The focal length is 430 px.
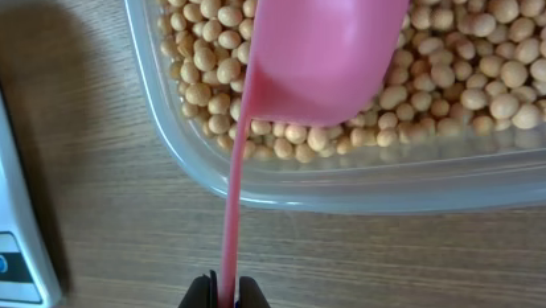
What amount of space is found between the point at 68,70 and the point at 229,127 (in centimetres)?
15.1

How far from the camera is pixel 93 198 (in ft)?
0.834

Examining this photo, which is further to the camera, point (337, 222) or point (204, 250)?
point (204, 250)

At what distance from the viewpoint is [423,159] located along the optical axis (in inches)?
4.88

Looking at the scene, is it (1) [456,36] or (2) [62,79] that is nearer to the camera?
(1) [456,36]

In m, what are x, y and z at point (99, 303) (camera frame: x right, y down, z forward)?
(-0.114, 0.098, 0.273)

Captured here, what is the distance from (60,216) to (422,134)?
23.5 cm

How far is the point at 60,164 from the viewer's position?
0.258 m

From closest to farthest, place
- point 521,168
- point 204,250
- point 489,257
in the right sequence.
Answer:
1. point 521,168
2. point 489,257
3. point 204,250

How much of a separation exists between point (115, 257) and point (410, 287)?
0.169 metres

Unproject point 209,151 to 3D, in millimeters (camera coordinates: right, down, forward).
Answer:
(-21, -1, 136)

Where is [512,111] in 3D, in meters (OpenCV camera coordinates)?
(0.064, -0.011, 0.122)

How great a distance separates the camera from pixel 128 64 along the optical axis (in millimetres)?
222

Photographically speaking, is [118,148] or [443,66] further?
[118,148]

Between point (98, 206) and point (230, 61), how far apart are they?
16.4cm

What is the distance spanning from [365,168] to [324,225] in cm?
8.4

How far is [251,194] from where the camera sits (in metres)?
0.132

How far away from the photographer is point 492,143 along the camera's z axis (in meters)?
0.121

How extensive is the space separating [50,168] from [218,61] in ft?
0.597

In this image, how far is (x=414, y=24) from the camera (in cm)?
13.0

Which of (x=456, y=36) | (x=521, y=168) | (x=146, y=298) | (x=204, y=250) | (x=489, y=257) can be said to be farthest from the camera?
(x=146, y=298)

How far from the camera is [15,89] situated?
258mm

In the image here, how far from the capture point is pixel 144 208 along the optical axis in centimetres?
24.1
